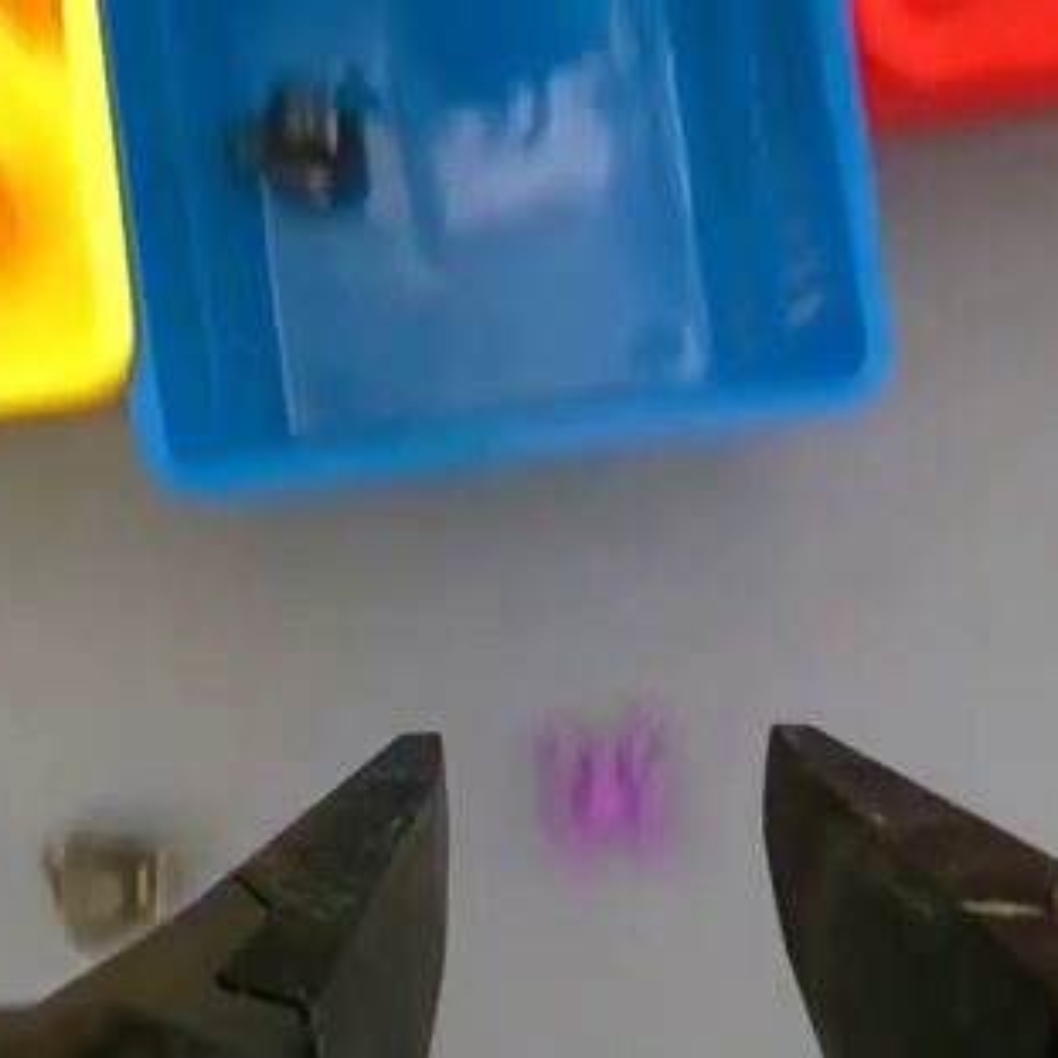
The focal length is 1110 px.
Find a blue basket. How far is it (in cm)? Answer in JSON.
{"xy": [773, 355], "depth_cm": 19.2}
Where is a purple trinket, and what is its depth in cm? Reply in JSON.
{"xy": [600, 784], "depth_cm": 21.8}
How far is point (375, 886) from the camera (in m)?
0.073
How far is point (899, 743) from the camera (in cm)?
22.1
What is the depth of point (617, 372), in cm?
21.9
